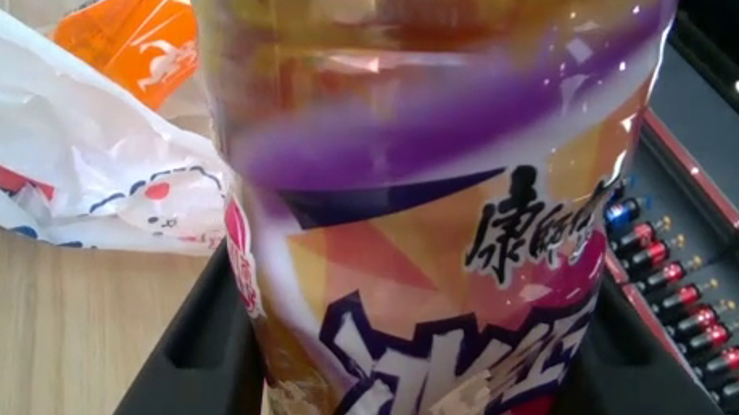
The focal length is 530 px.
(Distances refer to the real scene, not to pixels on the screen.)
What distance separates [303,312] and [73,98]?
16.9 centimetres

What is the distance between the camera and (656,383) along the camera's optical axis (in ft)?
0.25

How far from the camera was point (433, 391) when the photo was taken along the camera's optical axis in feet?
0.25

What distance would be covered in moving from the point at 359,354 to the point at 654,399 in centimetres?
4.2

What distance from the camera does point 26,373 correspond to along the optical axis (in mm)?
190

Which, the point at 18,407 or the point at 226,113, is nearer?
the point at 226,113

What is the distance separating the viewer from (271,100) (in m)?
0.06

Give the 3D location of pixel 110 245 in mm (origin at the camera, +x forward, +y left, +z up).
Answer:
(218, 112, -16)

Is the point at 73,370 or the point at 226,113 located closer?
the point at 226,113

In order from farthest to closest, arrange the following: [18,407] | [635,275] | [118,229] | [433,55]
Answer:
[635,275]
[118,229]
[18,407]
[433,55]

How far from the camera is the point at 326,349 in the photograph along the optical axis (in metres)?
0.07

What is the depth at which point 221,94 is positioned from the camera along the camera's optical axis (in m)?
0.07

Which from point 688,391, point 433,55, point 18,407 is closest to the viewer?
point 433,55

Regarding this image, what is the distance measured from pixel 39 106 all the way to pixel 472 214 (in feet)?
0.61

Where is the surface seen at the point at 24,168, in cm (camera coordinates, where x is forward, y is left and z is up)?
(19.3, 13.1, 1.5)

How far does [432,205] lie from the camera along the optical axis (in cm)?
6.2

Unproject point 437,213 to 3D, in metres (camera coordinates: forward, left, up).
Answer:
(0.063, -0.008, -0.001)

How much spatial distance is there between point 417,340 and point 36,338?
0.640 ft

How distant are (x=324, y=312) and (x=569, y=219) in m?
0.04

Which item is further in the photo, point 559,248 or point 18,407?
point 18,407

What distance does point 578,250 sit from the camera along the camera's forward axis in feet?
0.23

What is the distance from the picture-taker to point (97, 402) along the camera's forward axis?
0.690 ft
